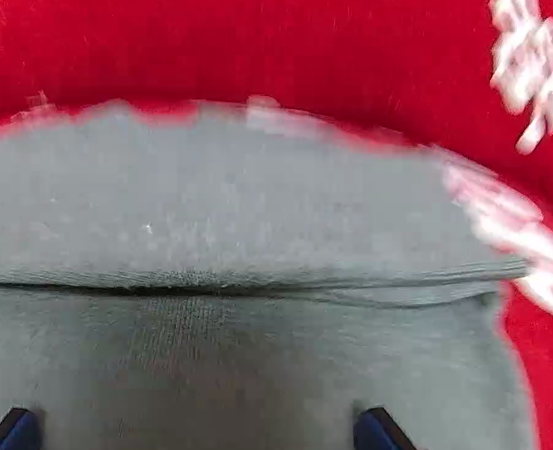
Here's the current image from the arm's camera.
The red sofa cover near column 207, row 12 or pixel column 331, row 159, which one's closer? pixel column 331, row 159
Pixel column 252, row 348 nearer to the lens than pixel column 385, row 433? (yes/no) no
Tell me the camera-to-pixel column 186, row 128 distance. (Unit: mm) 263 mm
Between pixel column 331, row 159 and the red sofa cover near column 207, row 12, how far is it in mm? 191 mm
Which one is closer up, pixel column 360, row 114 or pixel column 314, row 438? pixel column 314, row 438
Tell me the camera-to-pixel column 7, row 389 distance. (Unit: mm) 91 mm
